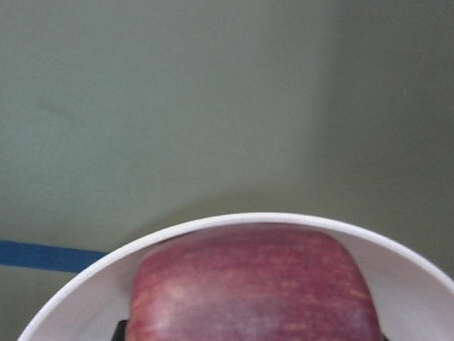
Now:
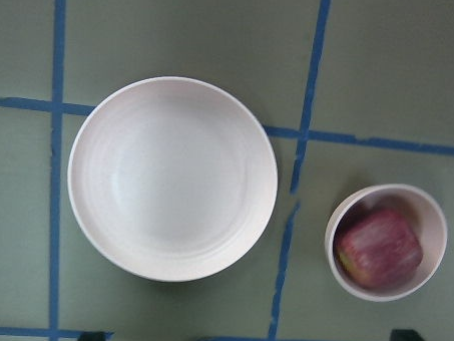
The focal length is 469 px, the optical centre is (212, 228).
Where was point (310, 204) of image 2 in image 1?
out of view
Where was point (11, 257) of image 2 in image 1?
out of view
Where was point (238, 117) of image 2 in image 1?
[418, 293]
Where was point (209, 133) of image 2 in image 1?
hidden
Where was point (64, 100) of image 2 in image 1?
out of view
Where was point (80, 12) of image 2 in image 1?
[16, 13]
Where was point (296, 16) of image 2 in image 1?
out of view
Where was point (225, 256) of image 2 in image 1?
out of view
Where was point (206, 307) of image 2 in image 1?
out of view
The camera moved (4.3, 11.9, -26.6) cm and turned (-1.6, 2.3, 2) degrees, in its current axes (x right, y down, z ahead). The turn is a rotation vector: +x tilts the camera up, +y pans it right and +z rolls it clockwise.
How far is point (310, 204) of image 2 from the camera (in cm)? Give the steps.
Match in image 1: out of view, so can't triangulate
Depth by eye ≈ 49.3 cm
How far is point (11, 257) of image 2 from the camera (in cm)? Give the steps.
Match in image 1: out of view, so can't triangulate
Depth by eye ≈ 47.3 cm
